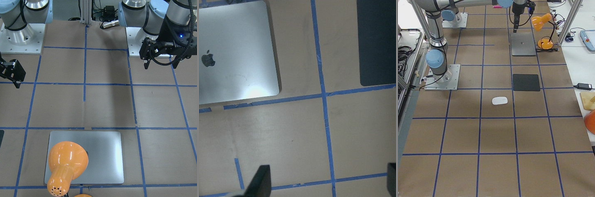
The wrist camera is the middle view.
Along the approach vector, what's the offset from the TCP to the notebook located at (225, 58)? (in millimetres)
=> 298 mm
Do I correct left or right to get aligned with the notebook located at (225, 58)?
=> left
Would the jaws have to travel up or down in the wrist-cam image to be aimed directly at the notebook located at (225, 58)?
=> up
